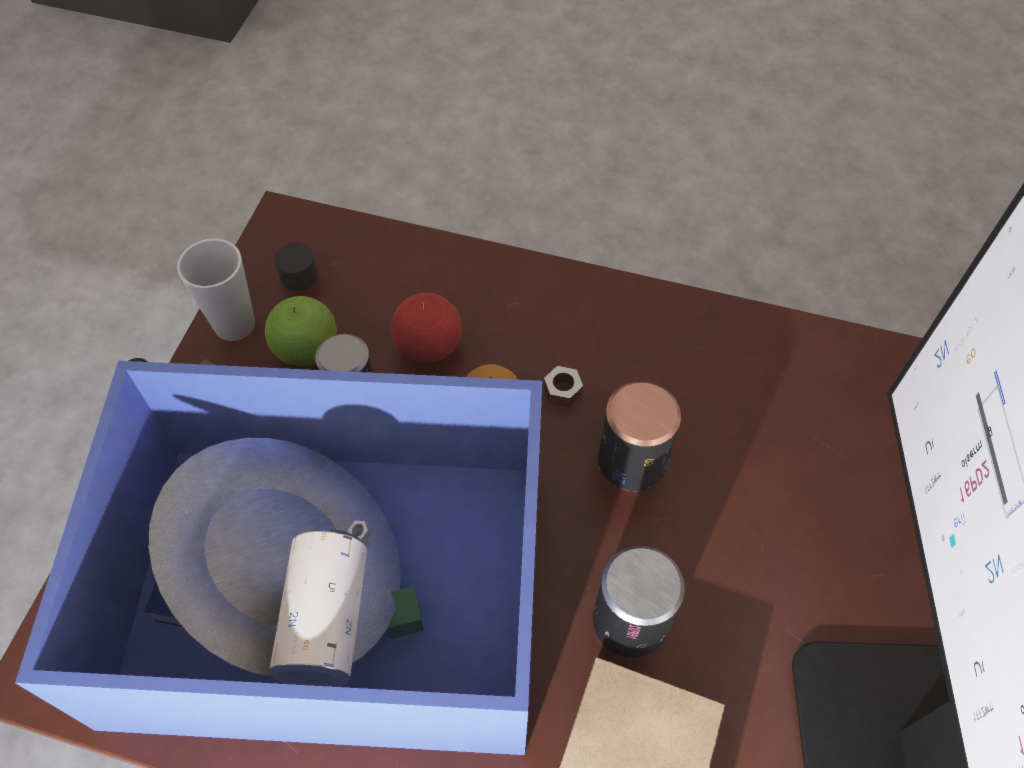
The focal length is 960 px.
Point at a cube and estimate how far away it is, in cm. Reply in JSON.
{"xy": [405, 613], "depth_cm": 91.4}
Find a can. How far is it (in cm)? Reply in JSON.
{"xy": [637, 601], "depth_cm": 84.7}
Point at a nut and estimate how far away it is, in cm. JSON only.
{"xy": [565, 377], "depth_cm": 108.6}
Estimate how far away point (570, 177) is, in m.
2.133
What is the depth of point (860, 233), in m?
2.051
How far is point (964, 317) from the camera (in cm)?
75.8
